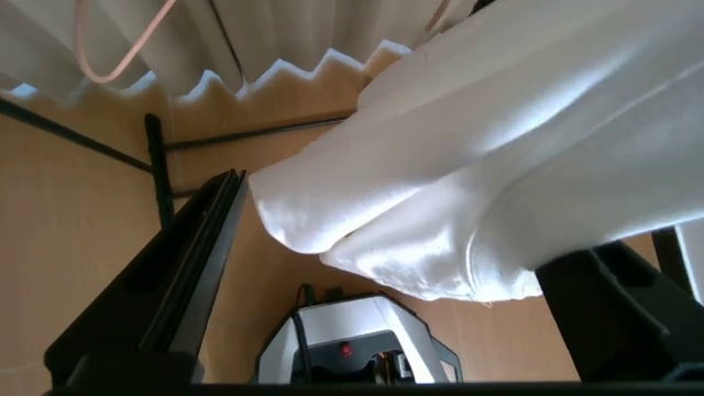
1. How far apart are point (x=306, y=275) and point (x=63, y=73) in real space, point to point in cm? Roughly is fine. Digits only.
94
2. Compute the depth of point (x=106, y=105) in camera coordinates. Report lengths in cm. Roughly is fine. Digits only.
119
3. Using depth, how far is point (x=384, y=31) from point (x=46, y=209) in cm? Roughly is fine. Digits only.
120
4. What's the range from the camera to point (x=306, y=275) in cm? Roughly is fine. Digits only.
119
